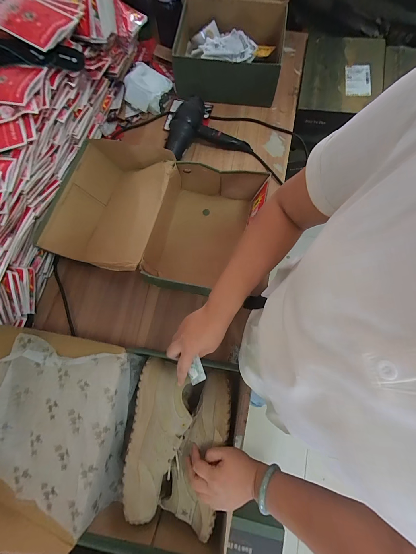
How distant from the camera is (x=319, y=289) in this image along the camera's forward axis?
213 mm

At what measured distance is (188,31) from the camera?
852 millimetres

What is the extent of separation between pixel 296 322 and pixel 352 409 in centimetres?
8.1

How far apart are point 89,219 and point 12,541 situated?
668mm

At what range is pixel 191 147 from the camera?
2.385 ft

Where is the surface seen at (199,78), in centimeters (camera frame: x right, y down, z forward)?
(-2.6, -61.5, 72.1)

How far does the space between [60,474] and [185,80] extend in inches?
41.19

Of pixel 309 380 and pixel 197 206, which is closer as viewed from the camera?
pixel 309 380

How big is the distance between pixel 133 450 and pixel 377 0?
4.677 ft

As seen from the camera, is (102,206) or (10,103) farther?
(102,206)

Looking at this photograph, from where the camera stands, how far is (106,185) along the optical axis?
68.3 centimetres

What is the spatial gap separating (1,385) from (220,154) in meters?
0.808

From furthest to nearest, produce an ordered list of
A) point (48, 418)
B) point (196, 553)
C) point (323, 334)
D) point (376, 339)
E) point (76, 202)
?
point (76, 202) → point (48, 418) → point (196, 553) → point (323, 334) → point (376, 339)

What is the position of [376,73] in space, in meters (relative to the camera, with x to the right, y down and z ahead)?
(0.588, -0.712, 0.815)

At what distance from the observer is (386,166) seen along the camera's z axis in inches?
7.27

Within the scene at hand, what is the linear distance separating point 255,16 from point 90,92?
54.2 cm

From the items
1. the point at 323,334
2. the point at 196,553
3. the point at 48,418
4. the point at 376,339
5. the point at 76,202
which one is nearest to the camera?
the point at 376,339

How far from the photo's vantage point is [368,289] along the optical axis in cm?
17.5

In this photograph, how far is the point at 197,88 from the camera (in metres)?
0.754

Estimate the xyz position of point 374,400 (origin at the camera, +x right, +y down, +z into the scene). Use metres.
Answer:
(0.116, 0.086, 0.162)

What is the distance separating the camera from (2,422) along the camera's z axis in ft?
1.482

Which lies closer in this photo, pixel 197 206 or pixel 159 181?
pixel 159 181

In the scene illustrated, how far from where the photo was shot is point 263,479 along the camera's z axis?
37.2 centimetres
